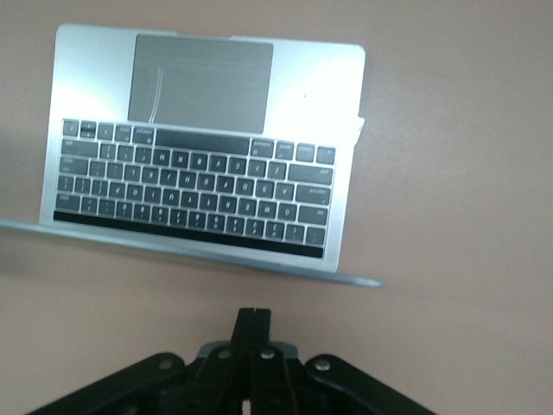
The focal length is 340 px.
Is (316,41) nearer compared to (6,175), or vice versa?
(316,41)

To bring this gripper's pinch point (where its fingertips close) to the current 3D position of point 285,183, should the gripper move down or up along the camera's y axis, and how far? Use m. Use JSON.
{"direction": "up", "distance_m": 0.083}

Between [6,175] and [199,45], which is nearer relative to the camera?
[199,45]

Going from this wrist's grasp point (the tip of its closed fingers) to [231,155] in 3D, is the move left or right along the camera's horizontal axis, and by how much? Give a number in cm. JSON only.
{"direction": "left", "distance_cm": 3.4}

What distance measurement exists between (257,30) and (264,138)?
10.6 centimetres

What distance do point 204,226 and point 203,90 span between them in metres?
0.129

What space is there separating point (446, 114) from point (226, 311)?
10.81 inches

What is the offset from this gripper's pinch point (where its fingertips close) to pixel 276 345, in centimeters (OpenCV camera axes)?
(0.9, 3.6, 7.1)

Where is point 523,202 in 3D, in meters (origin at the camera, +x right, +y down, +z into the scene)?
(0.218, -0.005, 0.295)

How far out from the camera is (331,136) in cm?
30.2

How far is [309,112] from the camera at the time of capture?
0.304 metres

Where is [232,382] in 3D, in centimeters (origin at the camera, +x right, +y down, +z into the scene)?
(-1.5, 5.5, 10.4)

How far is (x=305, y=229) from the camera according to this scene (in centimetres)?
30.7

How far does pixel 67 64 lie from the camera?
13.05 inches

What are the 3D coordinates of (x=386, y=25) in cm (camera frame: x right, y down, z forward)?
(9.9, -16.8, 30.5)

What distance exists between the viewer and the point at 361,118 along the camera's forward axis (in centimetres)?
30.6

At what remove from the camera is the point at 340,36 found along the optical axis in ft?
1.014

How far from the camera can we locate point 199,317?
1.071 ft

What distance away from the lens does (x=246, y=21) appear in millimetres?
318

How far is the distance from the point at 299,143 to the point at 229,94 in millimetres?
80

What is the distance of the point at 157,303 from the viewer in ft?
1.083

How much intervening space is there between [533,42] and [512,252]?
0.608 feet

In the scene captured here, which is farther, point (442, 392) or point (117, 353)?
point (117, 353)

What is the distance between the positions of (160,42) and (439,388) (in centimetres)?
41.7

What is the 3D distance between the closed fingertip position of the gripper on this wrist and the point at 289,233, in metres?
0.150
